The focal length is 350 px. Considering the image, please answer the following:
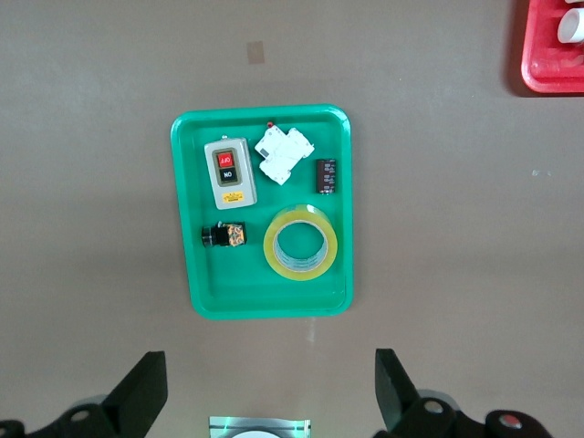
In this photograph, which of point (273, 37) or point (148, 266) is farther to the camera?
point (148, 266)

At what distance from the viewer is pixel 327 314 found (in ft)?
1.908

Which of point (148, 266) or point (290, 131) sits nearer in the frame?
point (290, 131)

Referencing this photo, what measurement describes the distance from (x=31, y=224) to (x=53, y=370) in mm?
279

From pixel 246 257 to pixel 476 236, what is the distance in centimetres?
37.8

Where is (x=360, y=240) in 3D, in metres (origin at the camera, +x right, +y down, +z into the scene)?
(0.108, 0.028, 0.578)

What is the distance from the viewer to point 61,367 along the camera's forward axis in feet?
2.121

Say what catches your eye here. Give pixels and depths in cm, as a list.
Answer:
- green tray [196,273]: 56.6 cm

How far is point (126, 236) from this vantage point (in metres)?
0.581

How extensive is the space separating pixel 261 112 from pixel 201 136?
4.02 inches

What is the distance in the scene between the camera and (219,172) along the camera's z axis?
0.502m

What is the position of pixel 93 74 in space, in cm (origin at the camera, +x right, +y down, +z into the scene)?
(-29.8, -22.0, 51.9)

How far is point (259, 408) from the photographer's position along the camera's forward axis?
2.174 feet

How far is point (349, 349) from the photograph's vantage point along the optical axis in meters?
0.629

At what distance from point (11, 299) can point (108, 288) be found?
0.176 metres

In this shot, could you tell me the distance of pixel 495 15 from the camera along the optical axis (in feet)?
1.616

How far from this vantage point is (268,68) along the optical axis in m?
0.514

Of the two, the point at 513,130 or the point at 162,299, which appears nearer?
the point at 513,130
